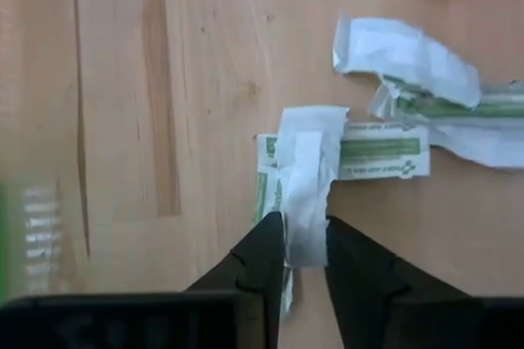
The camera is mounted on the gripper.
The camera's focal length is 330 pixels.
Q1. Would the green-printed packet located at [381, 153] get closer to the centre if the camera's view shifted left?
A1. no

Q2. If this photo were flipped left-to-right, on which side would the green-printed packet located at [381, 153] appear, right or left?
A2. left

